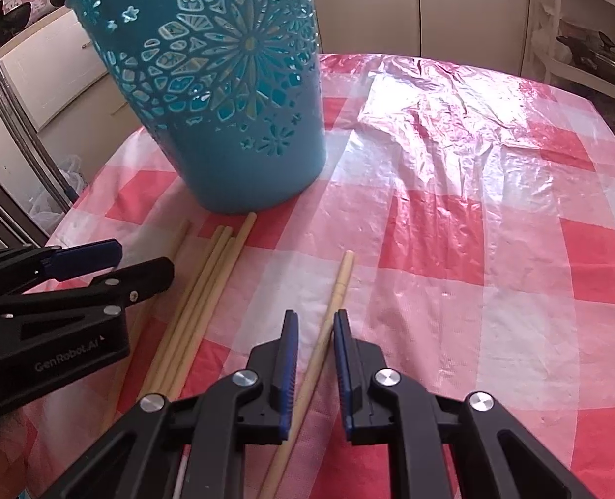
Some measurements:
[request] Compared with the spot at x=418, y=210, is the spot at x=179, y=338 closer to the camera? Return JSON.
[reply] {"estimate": true}
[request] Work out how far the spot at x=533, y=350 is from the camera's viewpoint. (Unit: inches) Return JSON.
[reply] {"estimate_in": 4.0}
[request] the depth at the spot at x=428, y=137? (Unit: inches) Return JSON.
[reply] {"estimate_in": 7.6}
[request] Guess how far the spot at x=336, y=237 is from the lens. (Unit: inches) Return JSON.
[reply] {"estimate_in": 6.2}
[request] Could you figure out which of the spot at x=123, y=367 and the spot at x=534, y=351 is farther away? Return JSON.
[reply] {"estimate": "spot at x=123, y=367"}
